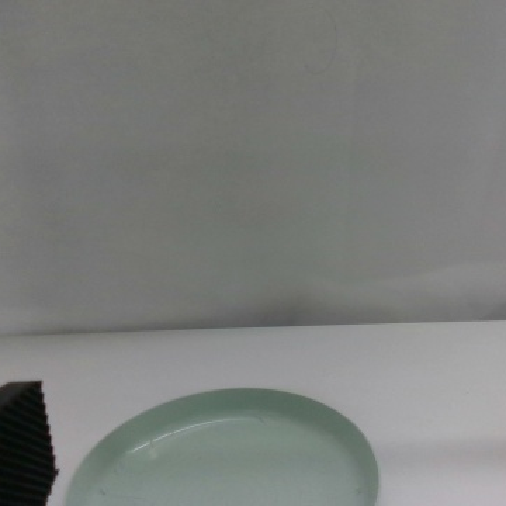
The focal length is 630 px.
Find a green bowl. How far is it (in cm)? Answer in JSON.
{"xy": [224, 453], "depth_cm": 43.3}
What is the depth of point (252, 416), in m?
0.467
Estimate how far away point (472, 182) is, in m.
0.592
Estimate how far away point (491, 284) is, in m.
0.634
